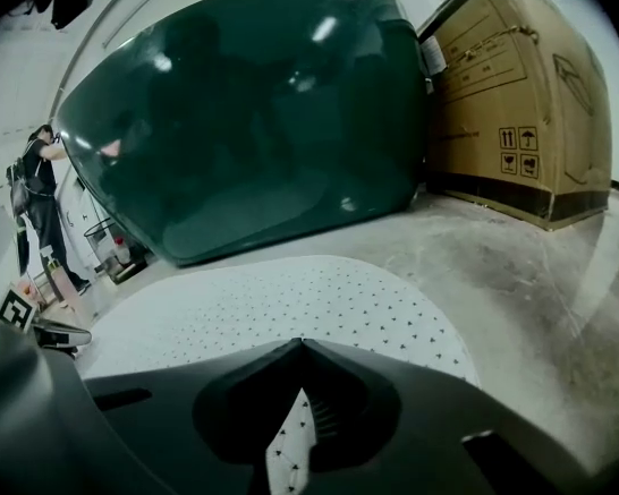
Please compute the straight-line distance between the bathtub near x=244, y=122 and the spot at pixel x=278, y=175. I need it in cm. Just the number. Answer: 11.4
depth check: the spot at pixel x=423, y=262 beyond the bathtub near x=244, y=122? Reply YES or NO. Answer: NO
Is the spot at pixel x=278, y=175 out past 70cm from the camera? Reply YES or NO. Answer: NO
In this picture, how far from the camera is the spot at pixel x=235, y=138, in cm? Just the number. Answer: 26.6
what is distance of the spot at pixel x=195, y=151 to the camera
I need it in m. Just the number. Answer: 0.265
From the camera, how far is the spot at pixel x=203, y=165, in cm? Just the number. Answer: 28.1
